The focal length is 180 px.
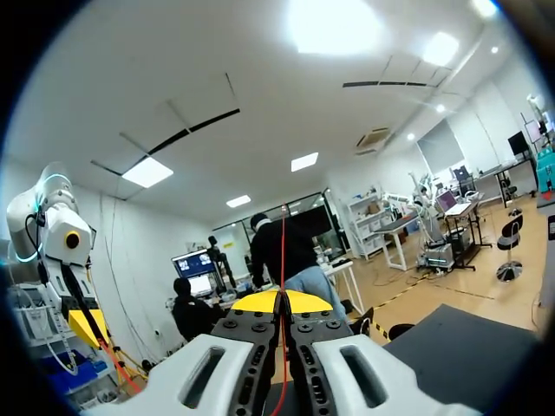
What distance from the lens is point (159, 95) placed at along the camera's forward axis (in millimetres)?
1053

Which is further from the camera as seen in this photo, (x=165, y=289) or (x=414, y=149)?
(x=414, y=149)

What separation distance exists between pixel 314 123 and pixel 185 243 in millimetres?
3868

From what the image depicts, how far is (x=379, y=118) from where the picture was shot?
2690mm

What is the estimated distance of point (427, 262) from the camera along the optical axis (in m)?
1.912

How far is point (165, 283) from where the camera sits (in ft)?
8.755

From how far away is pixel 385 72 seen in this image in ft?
4.976

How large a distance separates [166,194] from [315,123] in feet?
9.250

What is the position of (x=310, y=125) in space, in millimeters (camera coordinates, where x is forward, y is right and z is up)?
(2463, 418, 1281)

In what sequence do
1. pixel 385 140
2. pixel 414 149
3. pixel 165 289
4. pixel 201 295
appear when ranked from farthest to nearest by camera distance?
pixel 414 149 → pixel 385 140 → pixel 165 289 → pixel 201 295

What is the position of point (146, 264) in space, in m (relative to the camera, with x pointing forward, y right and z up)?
(2.373, -2.311, -0.894)

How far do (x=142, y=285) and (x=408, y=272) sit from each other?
13.687 feet

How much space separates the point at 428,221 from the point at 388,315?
147.1 cm

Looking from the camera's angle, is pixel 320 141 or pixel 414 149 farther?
pixel 414 149

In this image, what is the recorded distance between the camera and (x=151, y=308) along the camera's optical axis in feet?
6.601

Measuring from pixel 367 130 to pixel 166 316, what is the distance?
5.034 metres

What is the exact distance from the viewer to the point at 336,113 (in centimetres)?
230.1

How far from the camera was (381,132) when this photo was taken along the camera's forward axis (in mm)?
3307

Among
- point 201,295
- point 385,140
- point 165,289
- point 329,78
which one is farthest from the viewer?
point 385,140

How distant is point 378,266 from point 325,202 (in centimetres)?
307.4

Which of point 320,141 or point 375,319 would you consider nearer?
point 375,319

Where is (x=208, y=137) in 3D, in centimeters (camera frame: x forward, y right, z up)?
(195.7, -89.5, 90.4)

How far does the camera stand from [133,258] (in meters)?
2.125
